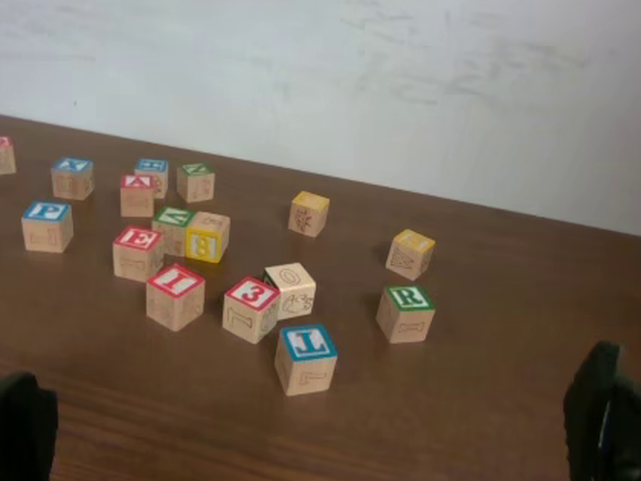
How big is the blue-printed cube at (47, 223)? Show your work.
Physical size ≈ 4.1 cm
Endpoints: (47, 202), (47, 251)
Size in the image = 251 - 202 = 49 px
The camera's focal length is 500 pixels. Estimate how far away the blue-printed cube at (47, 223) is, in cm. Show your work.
Distance from the camera = focal length × physical size / size in the image = 500 × 4.1 / 49 = 41.8 cm
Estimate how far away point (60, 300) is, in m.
0.363
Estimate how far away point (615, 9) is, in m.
0.497
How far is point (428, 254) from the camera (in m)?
0.450
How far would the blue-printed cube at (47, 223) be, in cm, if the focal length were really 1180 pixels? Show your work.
Distance from the camera = focal length × physical size / size in the image = 1180 × 4.1 / 49 = 98.7 cm
